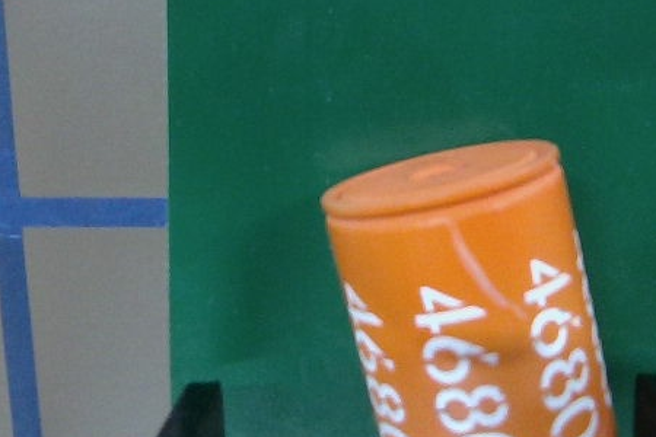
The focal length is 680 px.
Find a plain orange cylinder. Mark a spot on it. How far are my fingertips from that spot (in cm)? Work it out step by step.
Where the fingertips would meet: at (424, 394), depth ≈ 16.0 cm
Plain orange cylinder: at (457, 251), depth ≈ 12.1 cm
Ahead = object depth − fingertip depth = 12.1 − 16.0 = -3.9 cm
Right of the fingertips ≈ 0.3 cm
Down from the fingertips ≈ -4.0 cm
Total distance = √(ahead² + right² + down²) = √((-3.9)² + 0.3² + (-4.0)²) = 5.6 cm
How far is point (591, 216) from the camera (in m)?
0.149
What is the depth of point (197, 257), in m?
0.151
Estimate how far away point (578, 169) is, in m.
0.147
